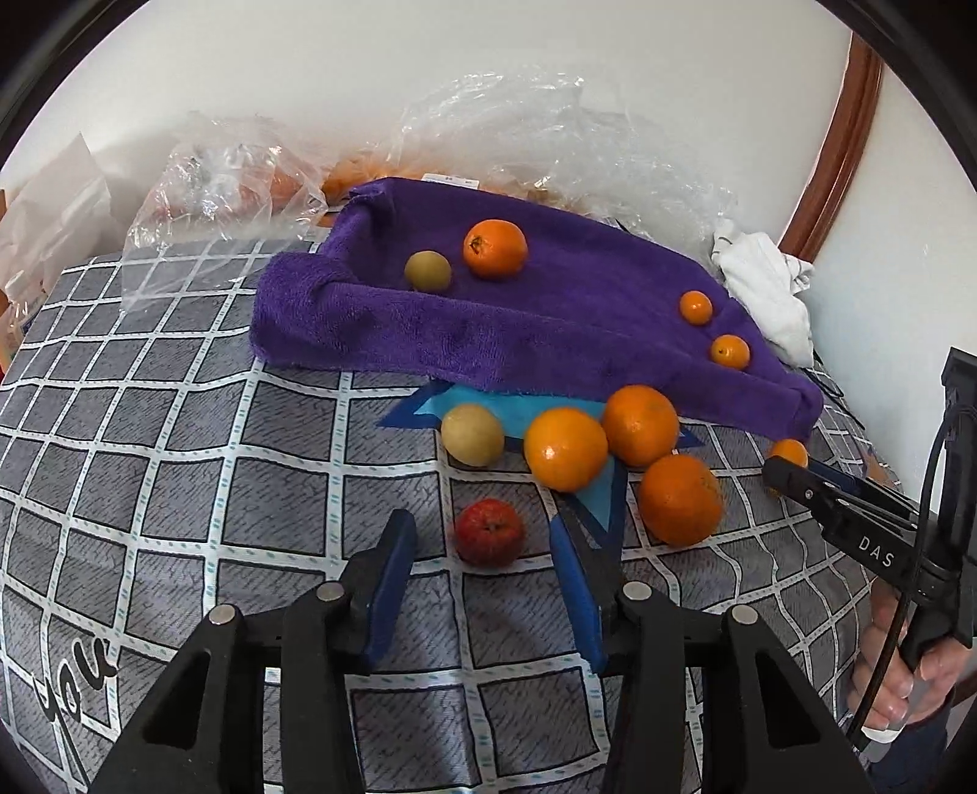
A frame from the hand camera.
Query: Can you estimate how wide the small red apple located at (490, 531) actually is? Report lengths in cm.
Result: Somewhere near 2.4 centimetres.
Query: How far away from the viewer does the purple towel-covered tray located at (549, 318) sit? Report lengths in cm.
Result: Maybe 16.5 centimetres.
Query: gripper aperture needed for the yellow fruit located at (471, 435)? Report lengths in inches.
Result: About 1.0 inches.
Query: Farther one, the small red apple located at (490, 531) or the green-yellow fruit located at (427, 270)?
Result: The green-yellow fruit is more distant.
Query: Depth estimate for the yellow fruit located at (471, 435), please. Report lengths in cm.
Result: Maybe 13.9 centimetres.
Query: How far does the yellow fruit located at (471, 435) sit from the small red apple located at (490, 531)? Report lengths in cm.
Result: ~3.8 centimetres
